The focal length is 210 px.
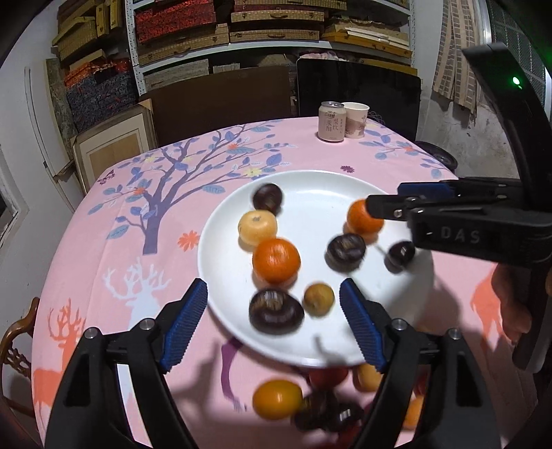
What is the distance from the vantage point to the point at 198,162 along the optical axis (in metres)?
0.421

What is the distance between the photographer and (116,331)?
0.167 m

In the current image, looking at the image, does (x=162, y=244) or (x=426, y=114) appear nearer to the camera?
(x=162, y=244)

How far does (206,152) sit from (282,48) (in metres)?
1.063

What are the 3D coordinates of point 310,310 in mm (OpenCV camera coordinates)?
(33, 73, 176)

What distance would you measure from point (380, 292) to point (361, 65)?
133.7 cm

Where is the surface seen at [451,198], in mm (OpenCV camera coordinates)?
(100, -16, 87)

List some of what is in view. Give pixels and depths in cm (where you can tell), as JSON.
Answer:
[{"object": "pale yellow fruit", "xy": [257, 226], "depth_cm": 22.1}, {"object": "small yellow-brown fruit", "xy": [318, 299], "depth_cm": 16.6}, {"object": "paper cup", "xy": [355, 119], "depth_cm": 42.9}, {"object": "wooden chair", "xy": [21, 326]}, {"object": "white plate", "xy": [311, 187], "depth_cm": 29.8}, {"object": "drink can", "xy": [331, 121], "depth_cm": 41.6}]

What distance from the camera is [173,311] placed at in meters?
0.082

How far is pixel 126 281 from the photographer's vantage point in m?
0.216

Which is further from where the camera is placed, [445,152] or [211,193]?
[445,152]

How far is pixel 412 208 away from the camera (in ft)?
0.350

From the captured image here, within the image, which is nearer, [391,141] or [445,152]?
[391,141]

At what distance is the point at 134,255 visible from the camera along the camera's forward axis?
245mm

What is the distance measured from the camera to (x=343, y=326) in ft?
0.554

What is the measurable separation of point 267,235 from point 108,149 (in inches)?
51.73

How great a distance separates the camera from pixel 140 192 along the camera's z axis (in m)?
0.349

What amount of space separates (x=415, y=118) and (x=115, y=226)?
1860 mm
